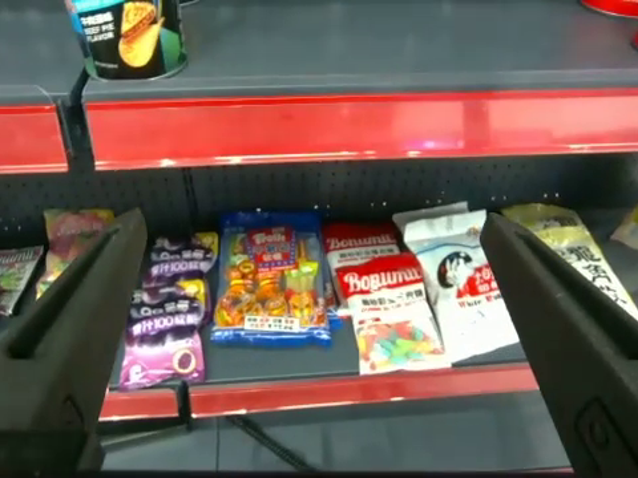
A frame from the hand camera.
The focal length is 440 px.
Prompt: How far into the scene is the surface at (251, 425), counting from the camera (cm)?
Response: 87.1 centimeters

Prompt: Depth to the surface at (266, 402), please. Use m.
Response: 0.558 meters

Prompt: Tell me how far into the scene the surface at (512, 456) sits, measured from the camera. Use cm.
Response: 89.8 centimeters

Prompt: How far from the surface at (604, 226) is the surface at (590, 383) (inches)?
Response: 33.1 inches

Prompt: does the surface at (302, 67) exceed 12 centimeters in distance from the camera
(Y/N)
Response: Y

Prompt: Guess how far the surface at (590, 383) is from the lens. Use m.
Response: 0.086 meters

